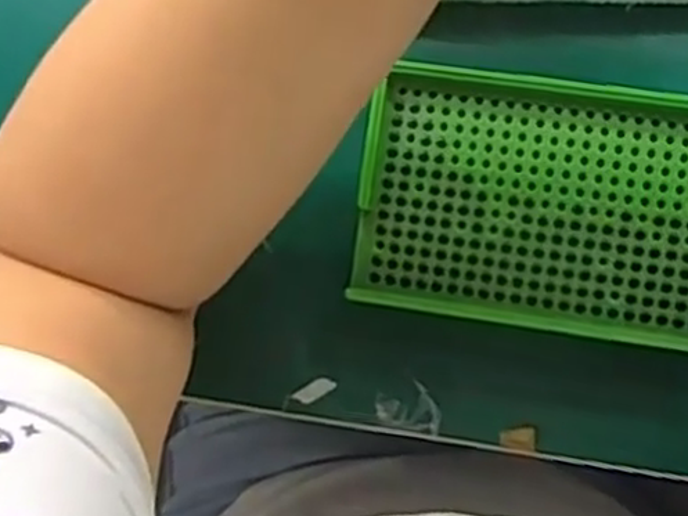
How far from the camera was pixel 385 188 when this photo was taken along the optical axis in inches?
14.48

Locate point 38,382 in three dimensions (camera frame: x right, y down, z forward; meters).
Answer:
(-0.083, 0.034, 0.273)

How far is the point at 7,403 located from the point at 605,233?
0.21 m

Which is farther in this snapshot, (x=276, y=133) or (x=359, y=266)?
(x=359, y=266)

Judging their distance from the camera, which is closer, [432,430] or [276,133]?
[276,133]

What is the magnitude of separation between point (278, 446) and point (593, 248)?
0.25 m

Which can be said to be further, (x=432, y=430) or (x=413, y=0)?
(x=432, y=430)

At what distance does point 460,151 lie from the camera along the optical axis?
366mm

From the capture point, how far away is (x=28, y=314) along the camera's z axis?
0.30m

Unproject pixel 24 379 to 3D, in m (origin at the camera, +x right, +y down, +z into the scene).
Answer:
(-0.087, 0.033, 0.272)

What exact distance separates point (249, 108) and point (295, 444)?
1.016 feet

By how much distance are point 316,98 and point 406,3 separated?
0.121 feet

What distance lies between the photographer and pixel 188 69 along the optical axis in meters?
0.26

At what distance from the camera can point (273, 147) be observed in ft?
0.92

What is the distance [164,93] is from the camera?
10.40 inches

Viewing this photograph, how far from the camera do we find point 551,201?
0.36 metres

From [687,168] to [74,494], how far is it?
9.27 inches

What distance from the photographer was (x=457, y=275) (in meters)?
0.37

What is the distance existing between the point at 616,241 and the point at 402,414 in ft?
0.35

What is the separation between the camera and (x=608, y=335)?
35.5 cm

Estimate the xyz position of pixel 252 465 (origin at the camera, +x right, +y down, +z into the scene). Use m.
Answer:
(-0.051, 0.117, 0.555)
